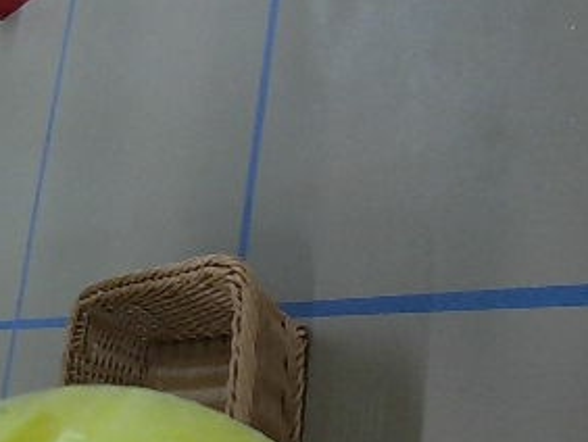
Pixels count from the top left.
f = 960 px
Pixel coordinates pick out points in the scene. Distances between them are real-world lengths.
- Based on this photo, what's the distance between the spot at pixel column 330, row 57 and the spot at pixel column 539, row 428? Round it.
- 30 cm
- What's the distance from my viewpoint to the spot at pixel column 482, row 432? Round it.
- 46 cm
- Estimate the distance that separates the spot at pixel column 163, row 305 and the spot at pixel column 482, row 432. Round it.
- 26 cm
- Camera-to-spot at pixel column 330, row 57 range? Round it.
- 64 cm
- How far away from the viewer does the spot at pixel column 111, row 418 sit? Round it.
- 13 cm
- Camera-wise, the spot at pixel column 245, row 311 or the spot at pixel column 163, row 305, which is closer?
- the spot at pixel column 245, row 311
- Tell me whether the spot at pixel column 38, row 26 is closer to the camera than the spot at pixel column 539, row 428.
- no
